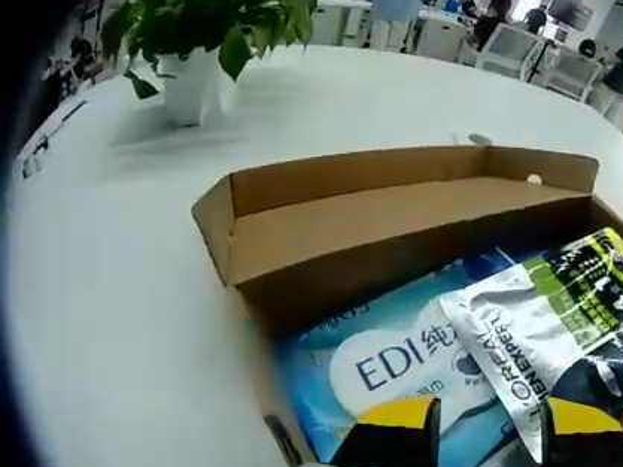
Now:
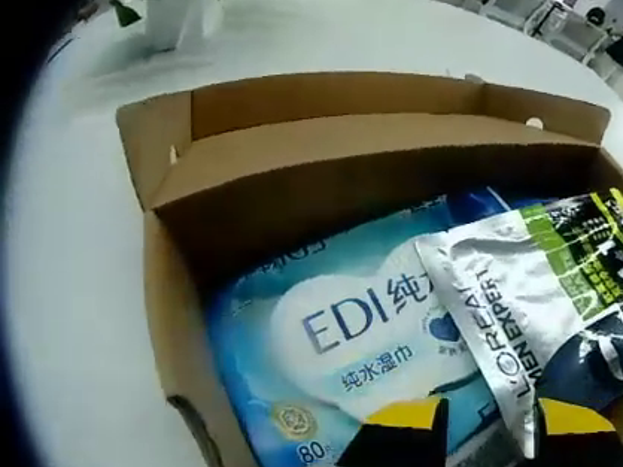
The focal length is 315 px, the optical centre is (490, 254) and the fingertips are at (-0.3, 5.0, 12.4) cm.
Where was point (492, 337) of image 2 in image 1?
[507, 371]
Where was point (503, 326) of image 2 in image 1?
[515, 360]
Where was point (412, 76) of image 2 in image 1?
[420, 150]
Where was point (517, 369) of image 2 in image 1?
[529, 393]
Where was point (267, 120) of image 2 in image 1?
[298, 198]
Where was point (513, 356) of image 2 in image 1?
[525, 384]
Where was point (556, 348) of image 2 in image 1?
[561, 373]
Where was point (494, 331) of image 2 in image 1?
[508, 366]
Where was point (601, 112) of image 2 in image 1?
[589, 162]
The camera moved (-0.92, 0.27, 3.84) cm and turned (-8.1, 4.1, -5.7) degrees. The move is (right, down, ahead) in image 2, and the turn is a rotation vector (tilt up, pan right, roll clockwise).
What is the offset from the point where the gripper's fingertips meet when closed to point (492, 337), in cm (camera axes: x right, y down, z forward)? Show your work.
Same point in image 1: (507, 371)
Lens distortion: small
With the camera's turn undone = (507, 371) rotated by (8.1, -4.1, 5.7) degrees = (475, 323)
Shift in x = 475 − 492 = -17 px
Pixels from centre = 475 − 490 = -15 px
Depth = (focal length × move right − pixels from centre × move ahead) ÷ shift = (315 × (-0.92) − (-15) × 3.84) ÷ (-17) = (-289.8 − (-57.6)) ÷ (-17) = -232.2 ÷ (-17) = 13.7 cm
Right of the camera = (x − centre x) × depth ÷ focal length = (492 − 490) × 13.7 ÷ 315 = 0.1 cm
Down from the camera = (y − centre y) × depth ÷ focal length = (337 − 254) × 13.7 ÷ 315 = 3.6 cm
From the fingertips = (right, down, depth) − fingertips = (0.1, 3.6, 13.7) − (-0.3, 5.0, 12.4) = (0.4, -1.4, 1.3) cm
Between the fingers? maybe
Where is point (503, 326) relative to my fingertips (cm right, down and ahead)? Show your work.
Same point in image 1: (515, 360)
Lens distortion: small
With the camera's turn undone = (515, 360) rotated by (8.1, -4.1, 5.7) degrees = (484, 313)
Shift in x = 484 − 503 = -19 px
Pixels from centre = 484 − 490 = -6 px
Depth = (focal length × move right − pixels from centre × move ahead) ÷ shift = (315 × (-0.92) − (-6) × 3.84) ÷ (-19) = (-289.8 − (-23.04)) ÷ (-19) = -266.76 ÷ (-19) = 14.0 cm
Right of the camera = (x − centre x) × depth ÷ focal length = (503 − 490) × 14.0 ÷ 315 = 0.6 cm
Down from the camera = (y − centre y) × depth ÷ focal length = (326 − 254) × 14.0 ÷ 315 = 3.2 cm
From the fingertips = (right, down, depth) − fingertips = (0.6, 3.2, 14.0) − (-0.3, 5.0, 12.4) = (0.9, -1.8, 1.6) cm
Between the fingers? no
